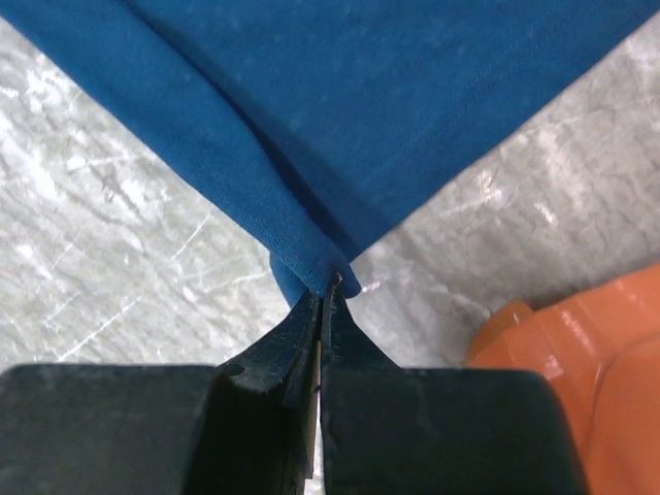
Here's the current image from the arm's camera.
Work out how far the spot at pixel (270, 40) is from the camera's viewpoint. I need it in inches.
Somewhere near 6.0 in.
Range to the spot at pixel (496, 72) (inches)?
It's roughly 5.9 in from the lens.
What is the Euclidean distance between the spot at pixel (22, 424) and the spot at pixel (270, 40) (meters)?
About 0.152 m, straight-line.
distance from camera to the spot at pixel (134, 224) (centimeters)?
Estimated at 19.8 cm.
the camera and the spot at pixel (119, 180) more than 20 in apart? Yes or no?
No
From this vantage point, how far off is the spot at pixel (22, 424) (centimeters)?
Around 3.1 cm.
